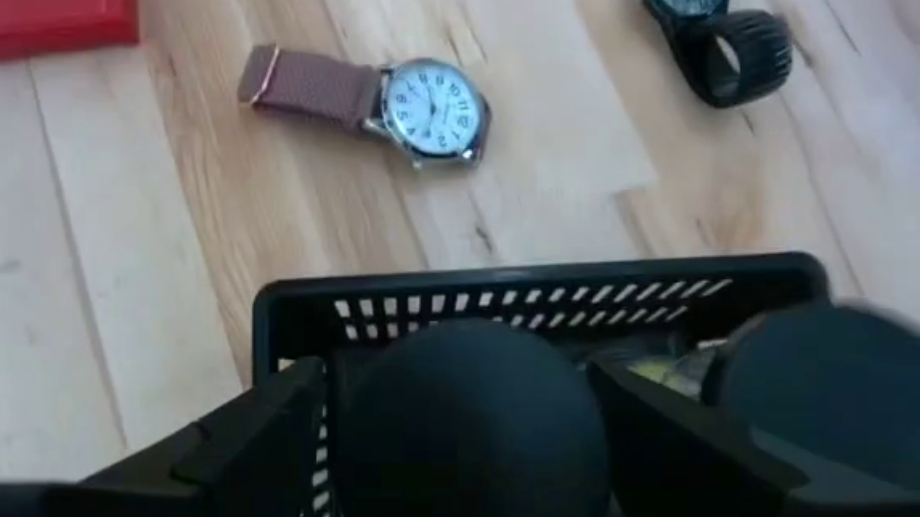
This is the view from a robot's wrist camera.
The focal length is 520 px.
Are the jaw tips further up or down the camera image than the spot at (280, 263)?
In the camera image, the jaw tips appear further down.

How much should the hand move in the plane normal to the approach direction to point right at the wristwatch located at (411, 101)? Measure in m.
It's 0.009 meters left and 0.053 meters up in the gripper's frame.

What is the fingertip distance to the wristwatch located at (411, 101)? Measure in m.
Distance is 0.118 meters.

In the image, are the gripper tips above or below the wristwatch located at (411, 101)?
In the image, the gripper tips are below the wristwatch located at (411, 101).

